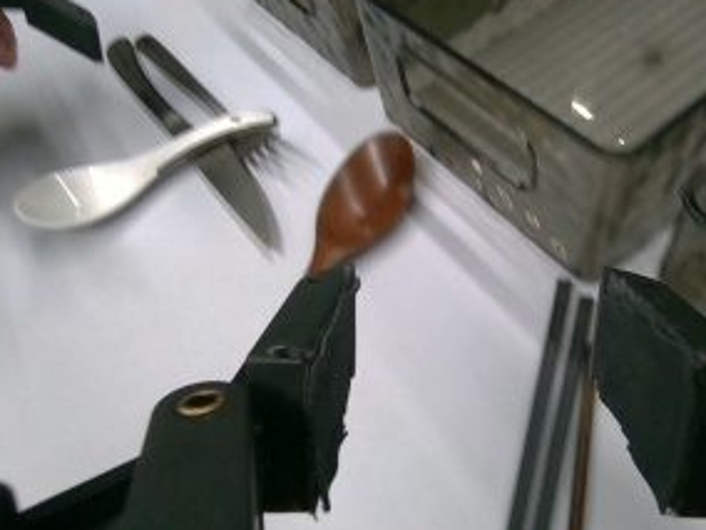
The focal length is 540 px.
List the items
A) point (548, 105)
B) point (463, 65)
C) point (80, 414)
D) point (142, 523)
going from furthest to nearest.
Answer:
point (548, 105) > point (80, 414) > point (463, 65) > point (142, 523)

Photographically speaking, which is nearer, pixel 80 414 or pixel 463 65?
pixel 463 65

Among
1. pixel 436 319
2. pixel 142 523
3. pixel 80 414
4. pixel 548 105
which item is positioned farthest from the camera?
pixel 548 105

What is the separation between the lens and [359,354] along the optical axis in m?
0.220

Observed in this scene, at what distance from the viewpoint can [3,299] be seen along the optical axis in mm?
290

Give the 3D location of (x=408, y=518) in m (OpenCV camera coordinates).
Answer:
(0.019, 0.086, 0.181)

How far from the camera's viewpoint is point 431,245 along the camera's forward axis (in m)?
0.240

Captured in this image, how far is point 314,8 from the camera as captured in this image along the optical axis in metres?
0.295

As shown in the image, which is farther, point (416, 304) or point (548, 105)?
point (548, 105)

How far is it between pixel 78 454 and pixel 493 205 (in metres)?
0.200

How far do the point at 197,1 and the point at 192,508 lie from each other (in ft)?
1.396

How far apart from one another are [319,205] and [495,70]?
0.423ft

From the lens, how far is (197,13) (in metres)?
0.398

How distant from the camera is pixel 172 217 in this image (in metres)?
0.291

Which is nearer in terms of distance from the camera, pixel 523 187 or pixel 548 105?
pixel 523 187

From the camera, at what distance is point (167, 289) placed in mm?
265

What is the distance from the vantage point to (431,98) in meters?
0.231

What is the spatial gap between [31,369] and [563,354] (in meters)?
0.232

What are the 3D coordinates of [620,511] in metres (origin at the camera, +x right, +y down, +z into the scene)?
(0.085, 0.079, 0.162)

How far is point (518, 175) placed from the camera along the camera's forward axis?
202mm

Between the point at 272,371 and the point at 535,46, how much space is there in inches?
11.31

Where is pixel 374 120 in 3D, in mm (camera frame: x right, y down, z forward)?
(12, -78, 293)
